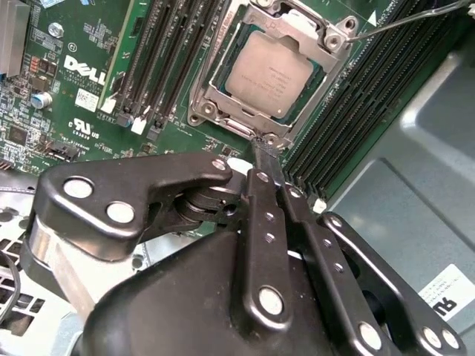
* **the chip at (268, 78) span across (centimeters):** 4.4
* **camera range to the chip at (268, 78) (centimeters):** 17.5
